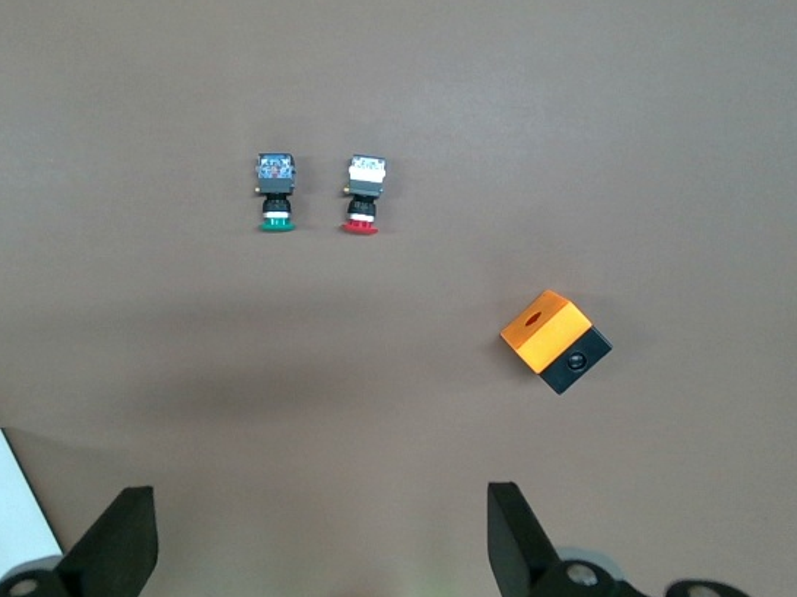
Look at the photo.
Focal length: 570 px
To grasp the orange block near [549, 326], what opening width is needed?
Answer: 7.1 cm
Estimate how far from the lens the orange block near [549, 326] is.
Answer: 54.1 cm
